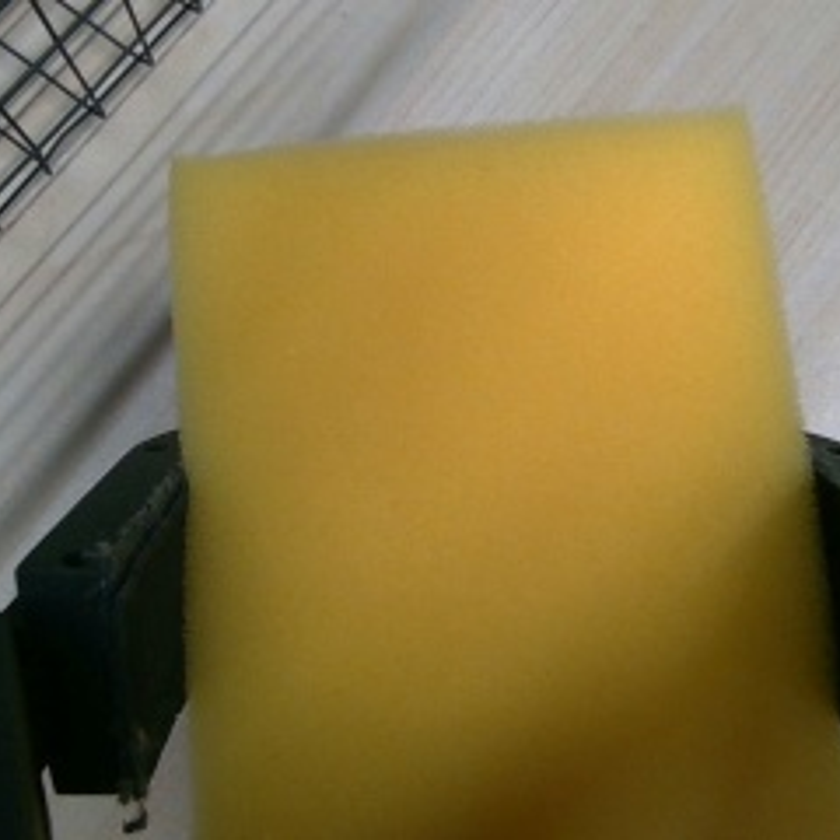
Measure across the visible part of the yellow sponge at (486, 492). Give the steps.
Real span ≈ 6.9 cm
Edge pixels: (194, 508), (809, 475)
Apparent span = √((809 − 194)² + (508 − 475)²) = 616 px
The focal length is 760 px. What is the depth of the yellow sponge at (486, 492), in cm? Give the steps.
Depth = focal length × real span ÷ apparent span = 760 × 6.9 ÷ 616 = 8.5 cm
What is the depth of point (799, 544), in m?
0.083
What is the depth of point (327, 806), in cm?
7.8
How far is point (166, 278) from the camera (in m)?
0.135
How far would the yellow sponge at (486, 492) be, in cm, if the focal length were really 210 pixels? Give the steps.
Depth = focal length × real span ÷ apparent span = 210 × 6.9 ÷ 616 = 2.4 cm
